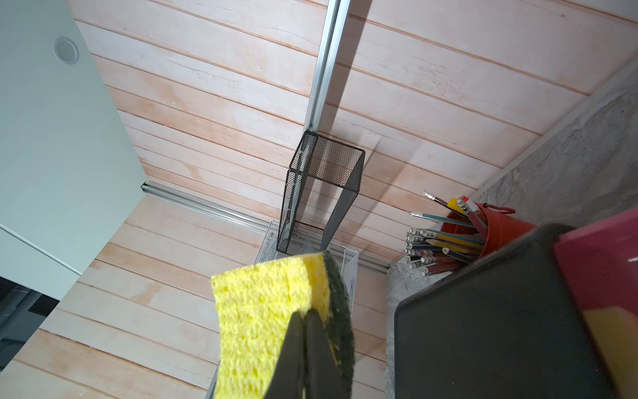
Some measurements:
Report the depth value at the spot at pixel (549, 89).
approximately 13.5 in

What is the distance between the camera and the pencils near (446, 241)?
approximately 11.0 in

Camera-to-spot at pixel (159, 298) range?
approximately 27.0 in

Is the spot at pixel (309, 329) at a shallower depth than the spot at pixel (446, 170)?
yes

